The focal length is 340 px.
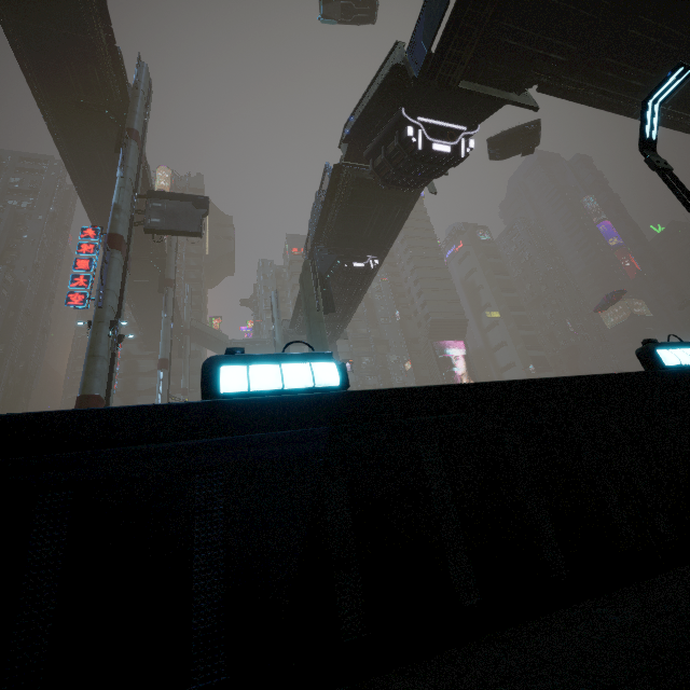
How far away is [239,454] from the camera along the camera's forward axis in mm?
2613

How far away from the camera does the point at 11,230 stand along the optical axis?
201ft

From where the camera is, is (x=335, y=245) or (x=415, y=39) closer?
(x=415, y=39)

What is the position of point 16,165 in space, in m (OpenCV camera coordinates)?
(-64.29, -35.15, 67.56)

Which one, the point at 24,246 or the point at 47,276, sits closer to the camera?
the point at 24,246

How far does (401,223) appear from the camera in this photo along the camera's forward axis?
22500 millimetres

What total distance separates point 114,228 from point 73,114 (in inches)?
533

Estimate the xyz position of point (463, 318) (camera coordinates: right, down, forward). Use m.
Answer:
(25.11, -5.62, 73.38)

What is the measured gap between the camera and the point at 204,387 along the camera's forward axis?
115 inches

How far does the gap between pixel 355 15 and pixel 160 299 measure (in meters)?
35.9

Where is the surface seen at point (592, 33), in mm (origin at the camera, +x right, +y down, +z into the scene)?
(8444, -10614, 11773)

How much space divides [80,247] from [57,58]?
13.9 metres

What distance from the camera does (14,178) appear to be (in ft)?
217

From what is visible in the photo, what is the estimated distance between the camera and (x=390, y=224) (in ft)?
73.6

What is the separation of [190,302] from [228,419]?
5427 cm

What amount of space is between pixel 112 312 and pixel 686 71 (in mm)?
20593

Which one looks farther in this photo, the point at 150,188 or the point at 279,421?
the point at 150,188

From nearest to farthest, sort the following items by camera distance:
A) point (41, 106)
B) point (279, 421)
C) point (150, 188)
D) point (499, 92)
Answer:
point (279, 421), point (499, 92), point (41, 106), point (150, 188)

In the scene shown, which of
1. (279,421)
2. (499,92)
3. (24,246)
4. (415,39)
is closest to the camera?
(279,421)

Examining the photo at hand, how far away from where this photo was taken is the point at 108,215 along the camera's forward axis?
32062mm

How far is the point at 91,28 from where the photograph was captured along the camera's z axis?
67.9ft

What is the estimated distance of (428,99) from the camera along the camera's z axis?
536 inches

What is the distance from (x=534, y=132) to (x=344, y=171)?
46.1ft
